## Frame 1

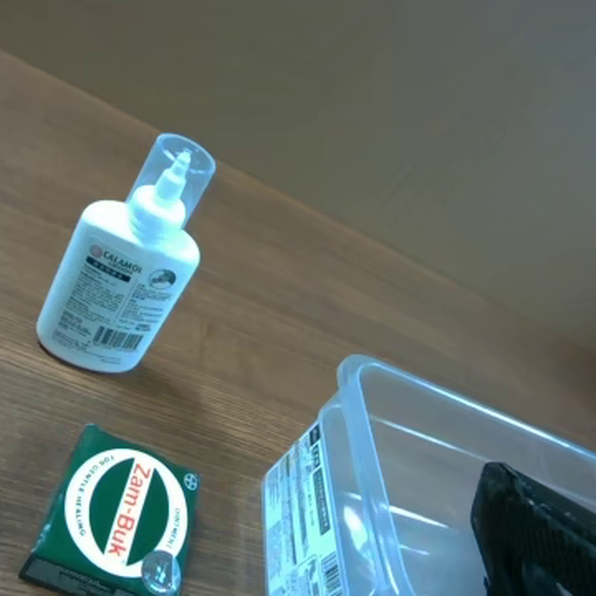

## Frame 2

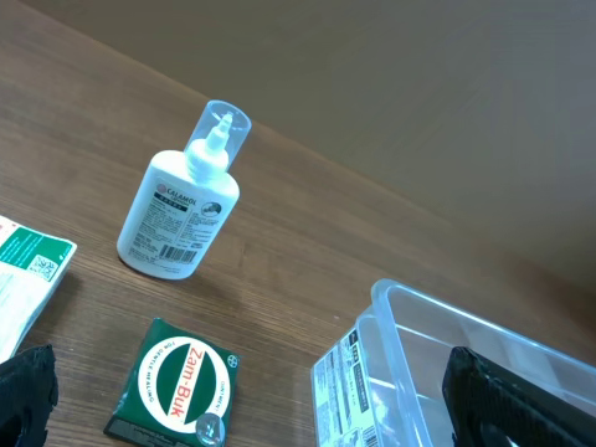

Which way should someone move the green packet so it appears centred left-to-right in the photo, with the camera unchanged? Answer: Right
